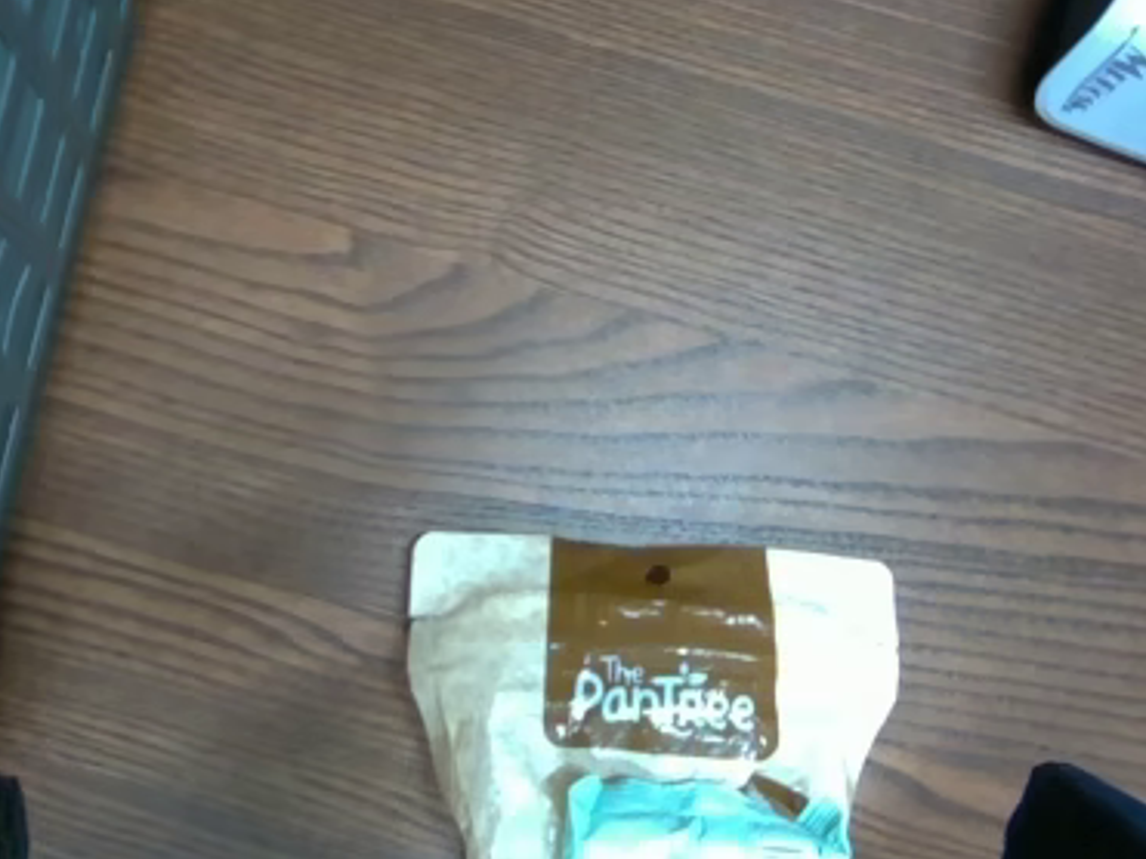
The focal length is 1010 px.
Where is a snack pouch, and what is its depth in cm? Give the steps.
Location: (653, 687)
Endpoints: (435, 771), (852, 787)
Size in the image = sqrt((852 - 435)**2 + (787 - 771)**2) = 417 px
Real size ~ 12.6 cm
Distance from the camera = focal length * real size / size in the image = 1010 * 12.6 / 417 = 30.5 cm
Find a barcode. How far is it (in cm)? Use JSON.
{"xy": [783, 857], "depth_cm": 27.2}
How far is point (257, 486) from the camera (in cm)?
33.2
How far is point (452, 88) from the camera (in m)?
0.35
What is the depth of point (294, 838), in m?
0.32
